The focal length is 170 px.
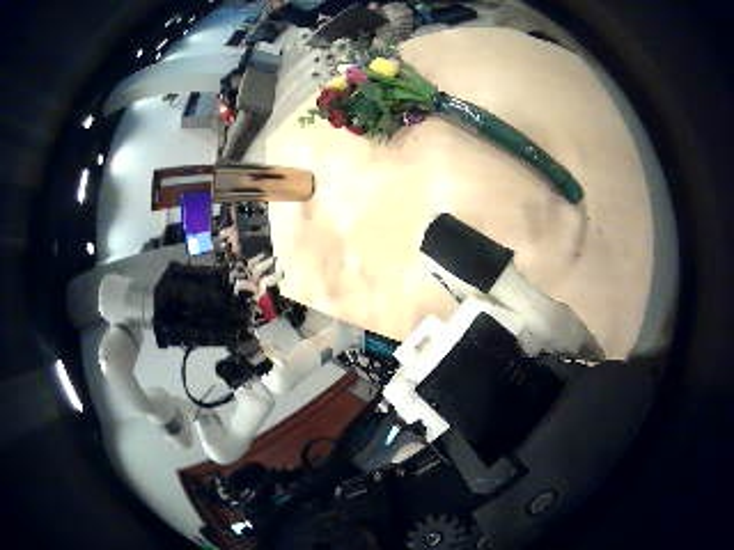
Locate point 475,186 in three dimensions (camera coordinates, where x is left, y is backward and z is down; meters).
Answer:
(-0.189, -0.240, -0.140)

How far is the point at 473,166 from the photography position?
232 mm

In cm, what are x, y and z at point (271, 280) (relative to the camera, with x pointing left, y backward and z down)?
(13.8, -24.8, 1.5)

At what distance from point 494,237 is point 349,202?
12.72 inches

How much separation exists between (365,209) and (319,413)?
173.3 centimetres

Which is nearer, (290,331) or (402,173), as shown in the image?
(402,173)

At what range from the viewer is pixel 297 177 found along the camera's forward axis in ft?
1.42

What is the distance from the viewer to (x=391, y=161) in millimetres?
323

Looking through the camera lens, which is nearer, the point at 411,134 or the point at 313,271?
the point at 411,134

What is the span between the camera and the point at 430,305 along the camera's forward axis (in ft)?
1.12

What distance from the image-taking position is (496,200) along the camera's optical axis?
0.23m

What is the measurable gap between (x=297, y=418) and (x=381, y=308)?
5.040 feet

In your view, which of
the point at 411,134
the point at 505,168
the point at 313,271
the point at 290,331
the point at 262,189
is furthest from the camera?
the point at 290,331

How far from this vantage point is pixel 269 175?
37.5cm

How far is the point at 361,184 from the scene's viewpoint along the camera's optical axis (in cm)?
38.2

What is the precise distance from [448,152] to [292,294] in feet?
2.34

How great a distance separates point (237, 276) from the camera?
0.770ft

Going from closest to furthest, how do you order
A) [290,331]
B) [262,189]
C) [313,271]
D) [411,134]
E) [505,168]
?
[505,168] → [411,134] → [262,189] → [313,271] → [290,331]

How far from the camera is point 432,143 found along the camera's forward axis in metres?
0.26

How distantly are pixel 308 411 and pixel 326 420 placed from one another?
185 mm

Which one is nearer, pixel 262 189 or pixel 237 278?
pixel 237 278

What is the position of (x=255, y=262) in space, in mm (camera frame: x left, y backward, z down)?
(198, -294, -15)

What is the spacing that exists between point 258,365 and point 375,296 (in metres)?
0.29
